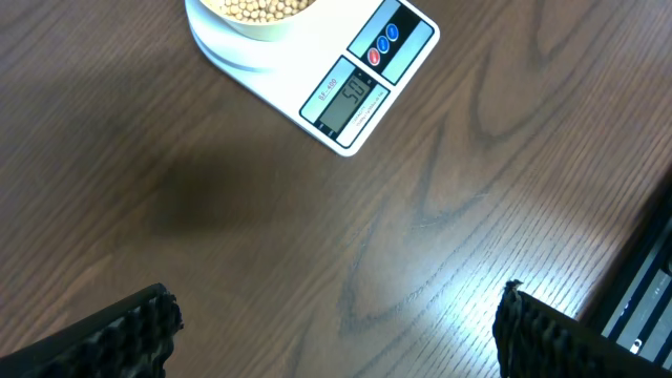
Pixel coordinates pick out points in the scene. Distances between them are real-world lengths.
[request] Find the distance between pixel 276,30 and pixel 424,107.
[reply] Approx. 15.0 centimetres.
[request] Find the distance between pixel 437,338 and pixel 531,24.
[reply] Approx. 31.2 centimetres.
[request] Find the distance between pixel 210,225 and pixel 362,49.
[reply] Approx. 21.2 centimetres.
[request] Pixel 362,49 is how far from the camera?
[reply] Approx. 30.9 centimetres.
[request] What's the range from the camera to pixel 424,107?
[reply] Approx. 32.2 centimetres.
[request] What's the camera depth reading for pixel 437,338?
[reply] Approx. 29.9 centimetres.
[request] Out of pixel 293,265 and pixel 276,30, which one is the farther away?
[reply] Pixel 293,265.
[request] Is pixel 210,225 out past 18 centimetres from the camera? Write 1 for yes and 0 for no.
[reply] 1
